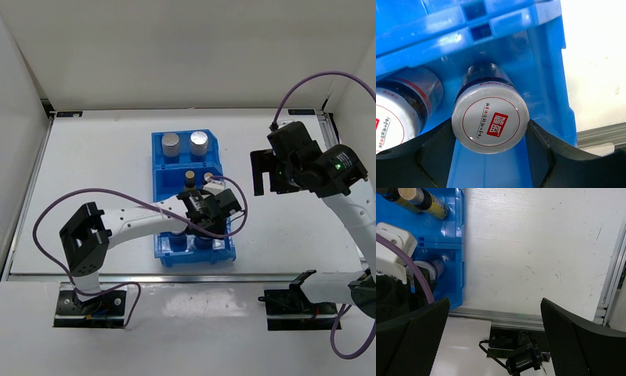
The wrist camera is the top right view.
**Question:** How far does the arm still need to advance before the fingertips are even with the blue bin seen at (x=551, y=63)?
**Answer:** 4.7 cm

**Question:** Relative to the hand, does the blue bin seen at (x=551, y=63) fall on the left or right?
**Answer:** right

